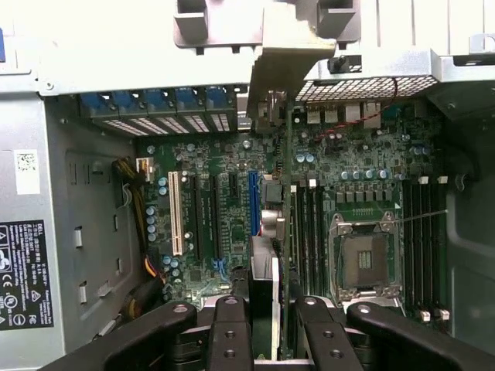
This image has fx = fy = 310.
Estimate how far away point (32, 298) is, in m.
0.178
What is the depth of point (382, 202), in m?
0.325
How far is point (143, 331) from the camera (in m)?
0.090
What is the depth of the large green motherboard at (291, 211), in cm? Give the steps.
Physical size ≈ 30.9 cm
Edge pixels: (147, 220), (438, 203)
Size in pixels = sqrt((438 - 147)^2 + (220 - 203)^2) = 291 px
Depth = focal length * physical size / size in pixels = 310 * 30.9 / 291 = 32.9 cm
